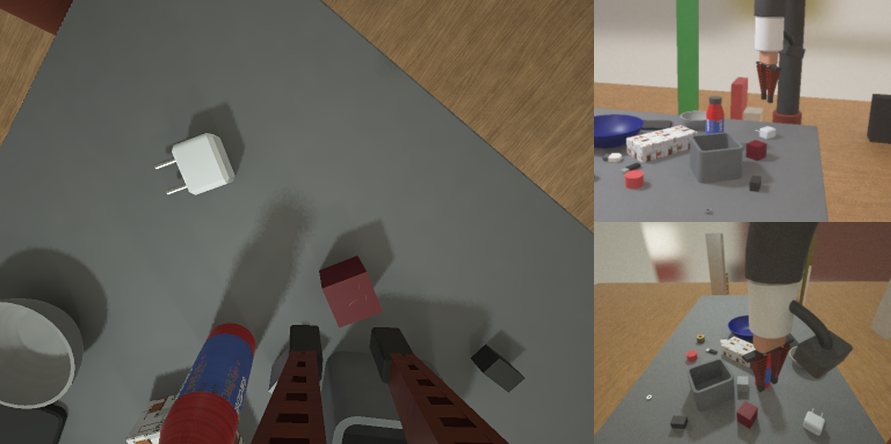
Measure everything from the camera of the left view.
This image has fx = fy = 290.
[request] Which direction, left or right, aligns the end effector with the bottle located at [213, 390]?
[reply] Easy: left.
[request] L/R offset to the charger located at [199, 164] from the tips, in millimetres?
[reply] It's 81 millimetres left.
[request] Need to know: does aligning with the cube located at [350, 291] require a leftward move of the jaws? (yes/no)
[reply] no
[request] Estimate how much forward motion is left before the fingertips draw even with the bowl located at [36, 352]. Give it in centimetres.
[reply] Roughly 12.0 centimetres.
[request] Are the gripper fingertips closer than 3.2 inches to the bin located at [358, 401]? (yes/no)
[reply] no
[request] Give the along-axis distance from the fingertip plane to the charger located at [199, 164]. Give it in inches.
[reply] The charger located at [199, 164] is 4.0 inches ahead.
